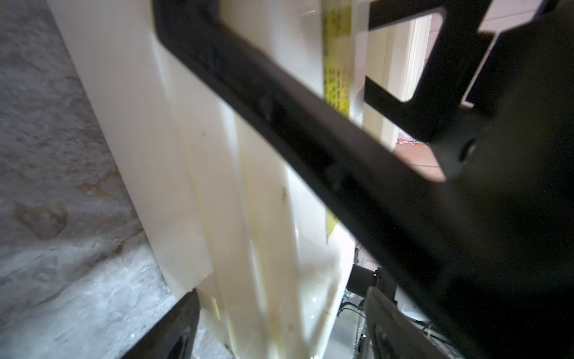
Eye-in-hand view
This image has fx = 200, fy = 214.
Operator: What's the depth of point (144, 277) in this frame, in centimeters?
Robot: The distance between the lens and point (144, 277) is 11.5 centimeters.
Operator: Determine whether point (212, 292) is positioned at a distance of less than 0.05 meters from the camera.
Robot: no
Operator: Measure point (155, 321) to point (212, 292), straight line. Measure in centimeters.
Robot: The distance separating point (155, 321) and point (212, 292) is roughly 6.5 centimeters.
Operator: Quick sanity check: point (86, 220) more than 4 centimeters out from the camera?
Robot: yes
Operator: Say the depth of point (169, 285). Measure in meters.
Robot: The camera sees point (169, 285) at a depth of 0.125 meters.
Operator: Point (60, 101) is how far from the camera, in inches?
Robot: The depth of point (60, 101) is 3.1 inches.
